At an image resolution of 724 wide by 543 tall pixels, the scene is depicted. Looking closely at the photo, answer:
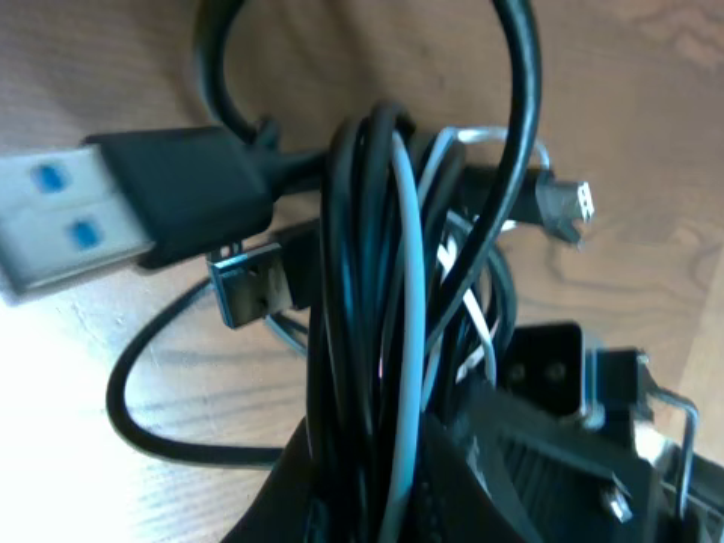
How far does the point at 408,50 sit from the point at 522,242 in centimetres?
17.8

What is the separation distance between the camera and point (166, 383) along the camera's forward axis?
244 mm

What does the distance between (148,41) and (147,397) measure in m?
0.161

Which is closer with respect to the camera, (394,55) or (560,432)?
(560,432)

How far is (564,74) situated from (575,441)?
30.1 cm

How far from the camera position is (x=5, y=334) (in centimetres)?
19.8

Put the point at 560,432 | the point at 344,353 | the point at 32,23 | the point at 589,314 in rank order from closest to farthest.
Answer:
the point at 344,353 → the point at 560,432 → the point at 32,23 → the point at 589,314

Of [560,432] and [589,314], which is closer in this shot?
[560,432]

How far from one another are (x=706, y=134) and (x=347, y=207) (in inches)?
23.04

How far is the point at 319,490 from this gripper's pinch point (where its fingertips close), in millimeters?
23

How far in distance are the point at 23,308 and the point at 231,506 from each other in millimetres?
164

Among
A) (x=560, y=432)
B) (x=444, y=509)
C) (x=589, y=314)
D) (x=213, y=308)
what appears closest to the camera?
(x=444, y=509)

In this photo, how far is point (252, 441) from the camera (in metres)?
0.284

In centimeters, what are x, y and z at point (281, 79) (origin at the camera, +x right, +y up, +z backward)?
(-3.8, 9.1, -23.3)

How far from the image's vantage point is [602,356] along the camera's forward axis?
0.193 m

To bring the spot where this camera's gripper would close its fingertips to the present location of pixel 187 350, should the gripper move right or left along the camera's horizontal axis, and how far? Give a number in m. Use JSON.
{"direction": "left", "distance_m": 0.088}

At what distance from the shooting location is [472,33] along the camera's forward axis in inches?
11.46

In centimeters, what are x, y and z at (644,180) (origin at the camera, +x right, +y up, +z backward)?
(27.3, 8.8, -46.4)

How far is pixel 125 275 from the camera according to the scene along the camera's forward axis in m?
0.218

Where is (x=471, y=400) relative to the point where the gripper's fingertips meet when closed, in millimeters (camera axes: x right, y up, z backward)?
(26, 2, -26)

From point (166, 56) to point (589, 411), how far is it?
0.219m

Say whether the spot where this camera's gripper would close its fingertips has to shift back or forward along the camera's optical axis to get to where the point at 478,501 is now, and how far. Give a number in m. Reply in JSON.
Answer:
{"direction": "back", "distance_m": 0.033}

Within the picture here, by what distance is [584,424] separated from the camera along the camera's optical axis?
182 mm

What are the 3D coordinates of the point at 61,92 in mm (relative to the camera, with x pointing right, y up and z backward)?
(-114, 67, -186)

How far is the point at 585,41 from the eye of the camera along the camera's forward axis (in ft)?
1.161

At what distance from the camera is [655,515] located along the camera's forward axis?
0.135 meters
